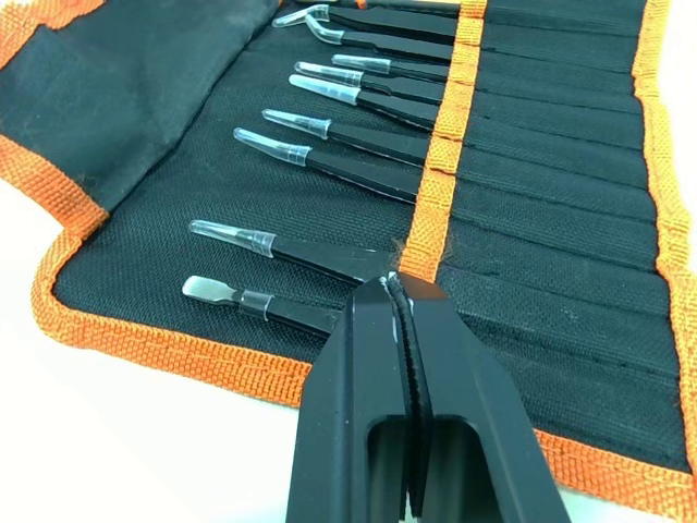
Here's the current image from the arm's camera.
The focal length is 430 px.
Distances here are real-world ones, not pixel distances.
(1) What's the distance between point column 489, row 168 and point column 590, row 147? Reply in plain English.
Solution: From point column 489, row 168 to point column 590, row 147 it is 3.4 cm.
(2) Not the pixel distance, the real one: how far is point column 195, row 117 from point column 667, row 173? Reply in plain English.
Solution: The 3D distance between point column 195, row 117 and point column 667, row 173 comes to 14.3 cm.
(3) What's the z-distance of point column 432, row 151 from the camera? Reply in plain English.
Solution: Point column 432, row 151 has a depth from the camera of 12.8 cm.
